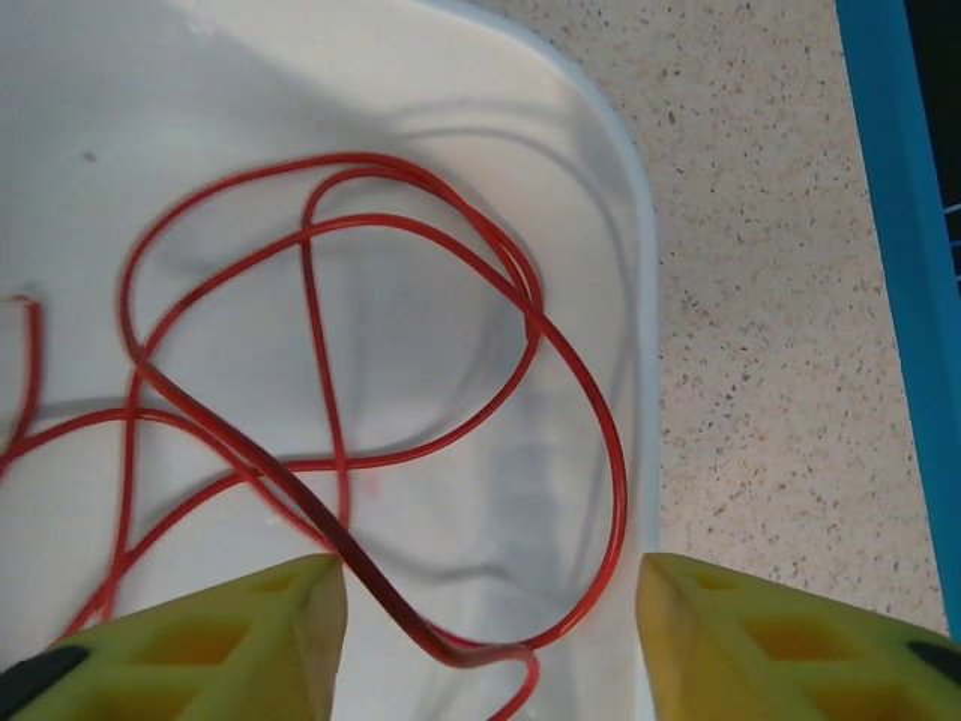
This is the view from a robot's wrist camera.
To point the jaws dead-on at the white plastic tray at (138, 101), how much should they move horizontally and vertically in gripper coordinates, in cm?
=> Shift 9.2 cm left and 6.7 cm up.
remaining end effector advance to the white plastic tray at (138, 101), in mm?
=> Still 99 mm.
